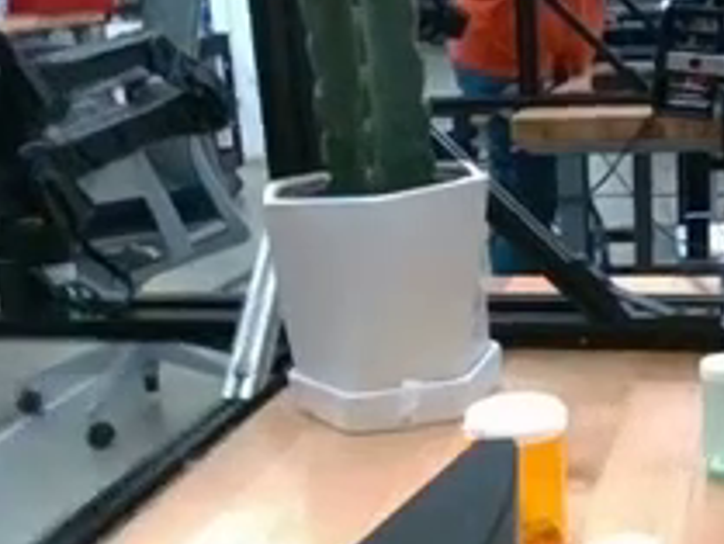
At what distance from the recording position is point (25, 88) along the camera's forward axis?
37.03 inches

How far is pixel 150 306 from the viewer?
3.075 feet

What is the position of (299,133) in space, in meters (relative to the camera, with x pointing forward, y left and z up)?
(0.777, 0.037, 0.093)

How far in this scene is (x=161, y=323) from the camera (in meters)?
0.906

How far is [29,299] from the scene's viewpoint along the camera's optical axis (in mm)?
950

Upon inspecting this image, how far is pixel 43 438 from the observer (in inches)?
133.01

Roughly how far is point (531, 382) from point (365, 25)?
249 mm

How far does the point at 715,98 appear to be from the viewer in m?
0.566

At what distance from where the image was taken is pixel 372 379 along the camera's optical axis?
669 mm

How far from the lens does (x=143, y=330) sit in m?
0.909

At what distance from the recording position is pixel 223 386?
2.548 ft

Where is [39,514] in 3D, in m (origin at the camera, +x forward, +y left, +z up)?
(0.608, 0.160, -0.124)

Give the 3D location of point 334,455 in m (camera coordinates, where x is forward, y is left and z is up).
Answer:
(0.650, 0.012, -0.105)
